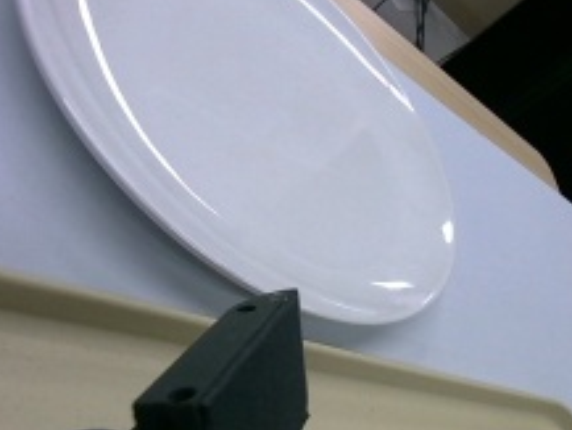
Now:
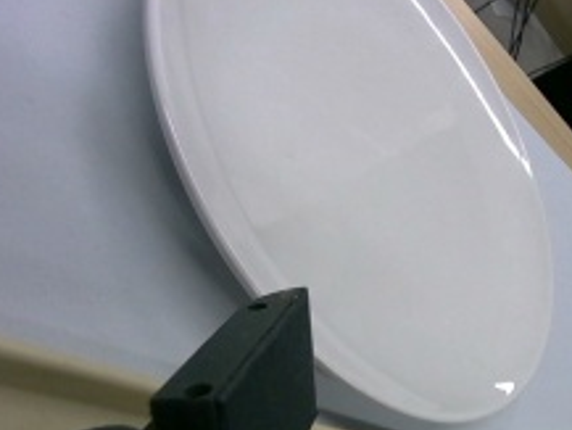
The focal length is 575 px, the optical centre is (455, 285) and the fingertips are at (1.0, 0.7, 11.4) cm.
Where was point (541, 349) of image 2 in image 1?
[449, 264]
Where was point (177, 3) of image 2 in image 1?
[49, 6]
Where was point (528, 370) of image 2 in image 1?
[438, 281]
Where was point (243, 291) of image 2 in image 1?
[163, 232]
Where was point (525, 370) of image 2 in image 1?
[435, 281]
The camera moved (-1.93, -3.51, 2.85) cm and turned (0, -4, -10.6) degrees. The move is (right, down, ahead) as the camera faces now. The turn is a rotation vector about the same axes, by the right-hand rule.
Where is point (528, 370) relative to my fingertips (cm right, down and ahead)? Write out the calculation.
In image 1: (438, 281)
Lens distortion: small
Corrected for the turn = (438, 281) rotated by (0, 4, 10.6) degrees = (479, 282)
Shift in y = 282 - 370 = -88 px
Pixels from centre = 282 - 285 = -3 px
Depth = (focal length * move down - pixels from centre * move ahead) / shift = (575 * (-3.51) - (-3) * 2.85) / (-88) = (-2018.25 - (-8.55)) / (-88) = -2009.7 / (-88) = 22.8 cm
Right of the camera = (x - centre x) * depth / focal length = (528 - 455) * 22.8 / 575 = 2.9 cm
Down from the camera = (y - centre y) * depth / focal length = (370 - 285) * 22.8 / 575 = 3.4 cm
Offset = (right, down, depth) - fingertips = (2.9, 3.4, 22.8) - (1.0, 0.7, 11.4) = (1.9, 2.7, 11.4) cm
If I closed now, would that point be between the fingertips? no
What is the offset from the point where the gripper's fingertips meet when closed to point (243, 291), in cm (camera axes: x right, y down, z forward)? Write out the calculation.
In image 1: (163, 232)
Lens distortion: small
Corrected for the turn = (163, 232) rotated by (0, 4, 10.6) degrees = (226, 186)
Shift in y = 186 - 291 = -105 px
Pixels from centre = 186 - 285 = -99 px
Depth = (focal length * move down - pixels from centre * move ahead) / shift = (575 * (-3.51) - (-99) * 2.85) / (-105) = (-2018.25 - (-282.15)) / (-105) = -1736.1 / (-105) = 16.5 cm
Right of the camera = (x - centre x) * depth / focal length = (243 - 455) * 16.5 / 575 = -6.1 cm
Down from the camera = (y - centre y) * depth / focal length = (291 - 285) * 16.5 / 575 = 0.2 cm
Offset = (right, down, depth) - fingertips = (-6.1, 0.2, 16.5) - (1.0, 0.7, 11.4) = (-7.1, -0.5, 5.1) cm
If I closed now, would that point be between the fingertips? no
